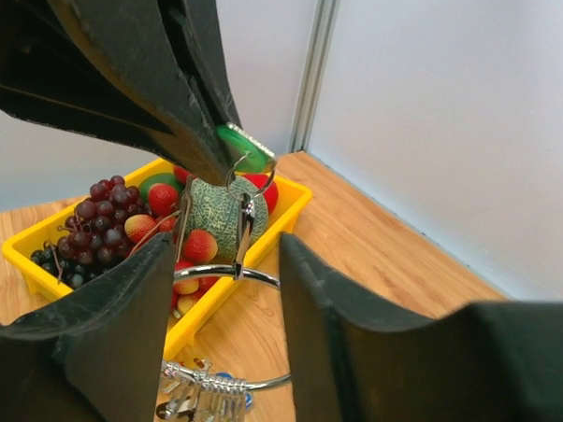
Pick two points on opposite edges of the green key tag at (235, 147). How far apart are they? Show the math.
Physical size ≈ 2.0 cm
Opposite edges: (217, 133), (268, 171)
Apparent size = √((268 - 217)² + (171 - 133)²) = 64 px
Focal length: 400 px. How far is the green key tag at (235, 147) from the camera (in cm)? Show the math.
Depth = focal length · physical size / apparent size = 400 · 2.0 / 64 = 12.5 cm
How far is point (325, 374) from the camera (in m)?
0.076
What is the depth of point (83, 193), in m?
0.722
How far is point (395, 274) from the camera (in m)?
0.576
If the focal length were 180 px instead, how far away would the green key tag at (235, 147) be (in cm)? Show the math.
Depth = focal length · physical size / apparent size = 180 · 2.0 / 64 = 5.6 cm
